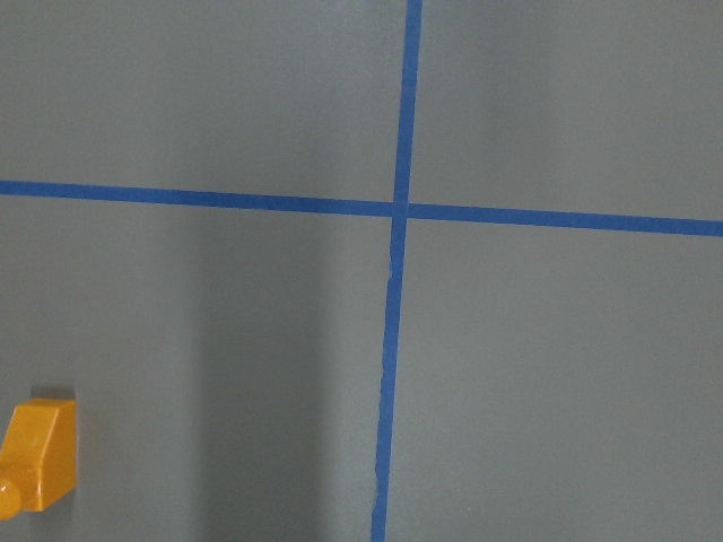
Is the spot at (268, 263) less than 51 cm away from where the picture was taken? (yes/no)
Yes
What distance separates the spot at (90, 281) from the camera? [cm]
36.7 cm
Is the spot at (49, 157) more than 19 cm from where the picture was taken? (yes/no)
Yes
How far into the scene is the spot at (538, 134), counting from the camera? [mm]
347 mm
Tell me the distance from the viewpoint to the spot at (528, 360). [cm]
35.3 cm
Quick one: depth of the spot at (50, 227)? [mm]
367 mm
